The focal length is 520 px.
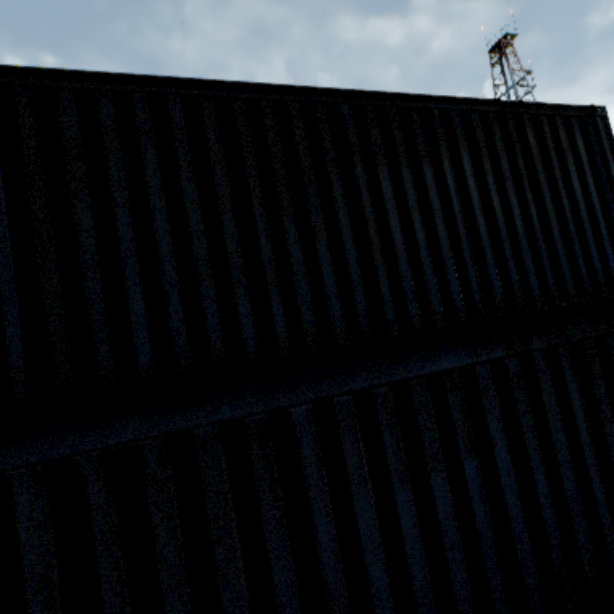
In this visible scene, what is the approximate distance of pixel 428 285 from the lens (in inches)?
219

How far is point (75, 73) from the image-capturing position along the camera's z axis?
15.7 feet

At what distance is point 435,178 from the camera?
590cm

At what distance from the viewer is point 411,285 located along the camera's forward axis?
5487 mm

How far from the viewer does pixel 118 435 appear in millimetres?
2987

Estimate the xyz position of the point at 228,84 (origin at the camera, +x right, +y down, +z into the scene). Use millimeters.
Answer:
(-737, -2205, 5244)

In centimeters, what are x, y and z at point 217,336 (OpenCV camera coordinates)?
(-76, 26, 473)

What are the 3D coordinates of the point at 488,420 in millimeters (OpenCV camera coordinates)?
(1396, 859, 3785)

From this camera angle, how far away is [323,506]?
326 cm

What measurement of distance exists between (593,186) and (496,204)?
1.82 meters

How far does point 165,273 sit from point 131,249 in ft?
1.11

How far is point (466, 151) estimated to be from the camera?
20.1 feet

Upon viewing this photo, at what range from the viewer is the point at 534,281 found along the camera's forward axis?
6.06m

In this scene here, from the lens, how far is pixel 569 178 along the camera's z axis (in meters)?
6.64
